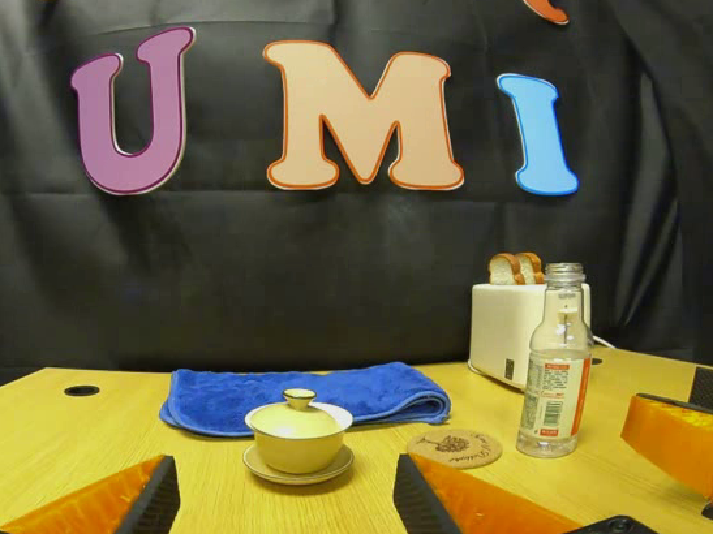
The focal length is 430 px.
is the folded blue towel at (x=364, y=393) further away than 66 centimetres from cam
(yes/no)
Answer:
No.
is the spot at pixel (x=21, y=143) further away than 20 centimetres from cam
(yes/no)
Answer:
Yes.
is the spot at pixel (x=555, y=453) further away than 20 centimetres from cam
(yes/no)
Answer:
Yes.
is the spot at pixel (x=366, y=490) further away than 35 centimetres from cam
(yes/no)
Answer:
No.
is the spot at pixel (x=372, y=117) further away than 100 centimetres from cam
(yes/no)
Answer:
No.
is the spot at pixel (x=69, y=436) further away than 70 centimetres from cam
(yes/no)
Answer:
No.
